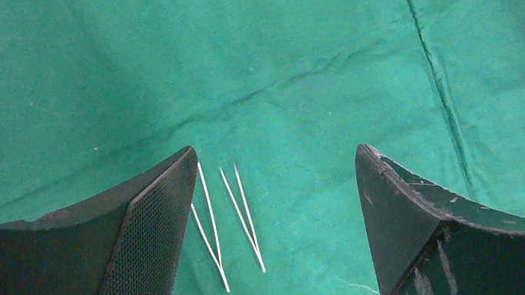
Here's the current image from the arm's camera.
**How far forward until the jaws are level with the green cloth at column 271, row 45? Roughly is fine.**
17 cm

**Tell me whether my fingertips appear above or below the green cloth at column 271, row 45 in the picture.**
below

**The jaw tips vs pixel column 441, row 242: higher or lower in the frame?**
higher

